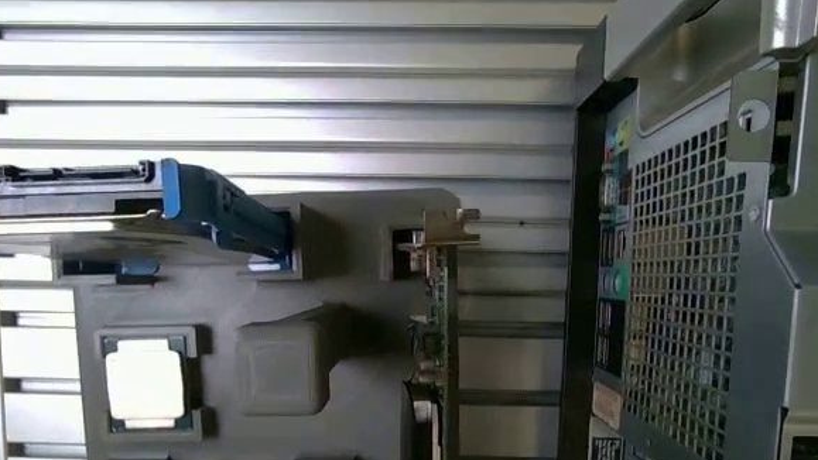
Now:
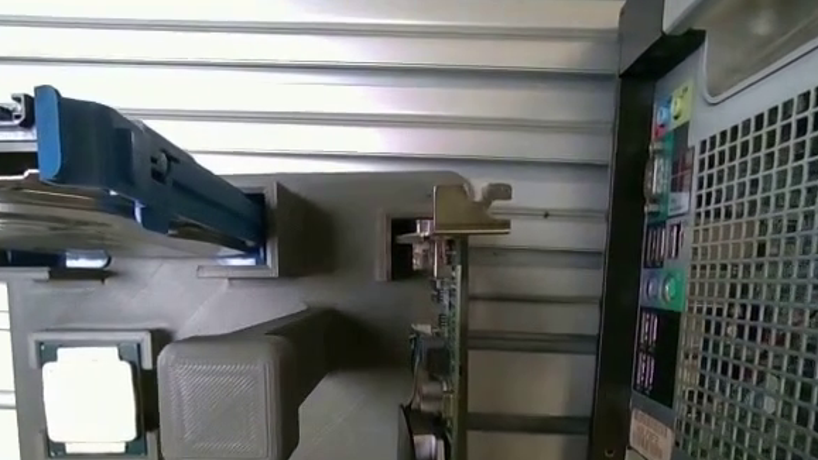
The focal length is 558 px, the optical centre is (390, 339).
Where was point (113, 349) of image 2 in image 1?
[164, 341]
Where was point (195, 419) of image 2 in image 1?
[259, 379]
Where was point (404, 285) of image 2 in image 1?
[404, 284]
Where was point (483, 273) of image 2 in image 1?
[470, 272]
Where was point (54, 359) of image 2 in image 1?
[115, 350]
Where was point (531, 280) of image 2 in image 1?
[510, 277]
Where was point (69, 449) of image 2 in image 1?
[128, 425]
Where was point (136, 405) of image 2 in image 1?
[183, 387]
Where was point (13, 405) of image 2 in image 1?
[78, 391]
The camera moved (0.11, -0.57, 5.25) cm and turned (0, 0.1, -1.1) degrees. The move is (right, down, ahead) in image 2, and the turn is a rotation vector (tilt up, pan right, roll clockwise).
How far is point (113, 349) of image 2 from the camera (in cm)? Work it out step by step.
Same point in image 1: (164, 341)
Lens distortion: small
Without the rotation = (164, 341) rotated by (0, -0.1, 1.1) degrees = (163, 337)
Parallax in x = 163 - 113 = 50 px
Pixels from centre = 163 - 390 = -227 px
Depth = (focal length × move right - pixels from centre × move ahead) / parallax = (558 × 0.11 - (-227) × 5.25) / 50 = (61.38 - (-1191.75)) / 50 = 1253.13 / 50 = 25.1 cm
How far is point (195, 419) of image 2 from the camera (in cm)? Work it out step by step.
Same point in image 1: (259, 379)
Lens distortion: small
Without the rotation = (259, 379) rotated by (0, -0.1, 1.1) degrees = (257, 376)
Parallax in x = 257 - 195 = 62 px
Pixels from centre = 257 - 390 = -133 px
Depth = (focal length × move right - pixels from centre × move ahead) / parallax = (558 × 0.11 - (-133) × 5.25) / 62 = (61.38 - (-698.25)) / 62 = 759.63 / 62 = 12.3 cm
